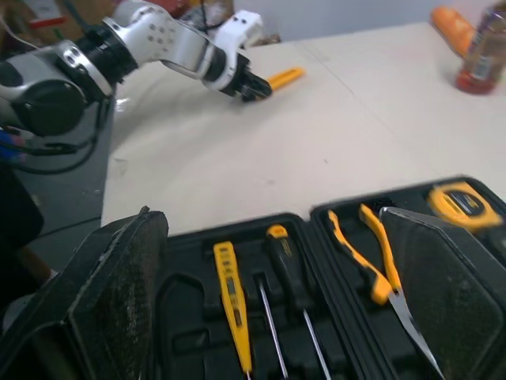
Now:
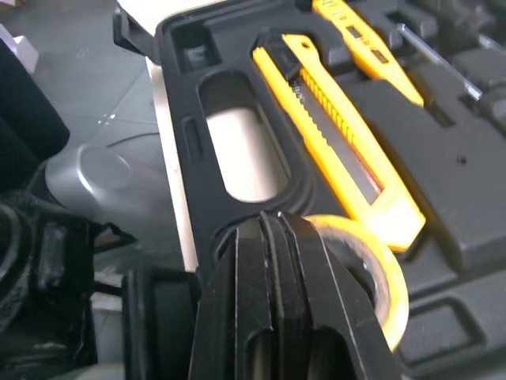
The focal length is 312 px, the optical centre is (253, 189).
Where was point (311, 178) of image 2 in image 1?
out of view
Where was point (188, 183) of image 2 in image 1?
out of view
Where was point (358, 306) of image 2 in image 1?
on the gripper
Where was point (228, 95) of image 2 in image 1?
hidden
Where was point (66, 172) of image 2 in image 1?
hidden
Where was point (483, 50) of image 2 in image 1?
[300, 329]
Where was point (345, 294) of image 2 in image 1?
on the gripper
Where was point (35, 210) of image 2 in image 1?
out of view
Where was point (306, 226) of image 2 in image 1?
on the gripper
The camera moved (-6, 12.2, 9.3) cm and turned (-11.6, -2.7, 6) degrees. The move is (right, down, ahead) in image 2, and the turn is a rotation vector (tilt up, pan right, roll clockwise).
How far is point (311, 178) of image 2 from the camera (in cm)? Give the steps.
Match in image 1: out of view, so can't triangulate
Depth ≈ 12.6 cm
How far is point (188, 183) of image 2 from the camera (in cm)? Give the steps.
Match in image 1: out of view, so can't triangulate
Depth ≈ 12.6 cm
